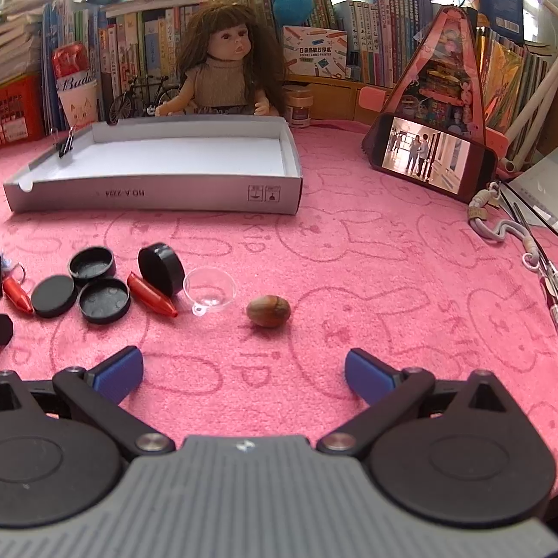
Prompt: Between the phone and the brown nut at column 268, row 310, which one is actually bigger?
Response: the phone

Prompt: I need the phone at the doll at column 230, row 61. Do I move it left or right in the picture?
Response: left

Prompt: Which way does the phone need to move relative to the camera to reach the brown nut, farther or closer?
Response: closer

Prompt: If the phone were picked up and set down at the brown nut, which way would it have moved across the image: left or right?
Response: left

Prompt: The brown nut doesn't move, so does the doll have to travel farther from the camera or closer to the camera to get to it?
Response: closer

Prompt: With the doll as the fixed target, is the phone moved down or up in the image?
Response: up

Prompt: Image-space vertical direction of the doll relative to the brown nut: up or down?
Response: up

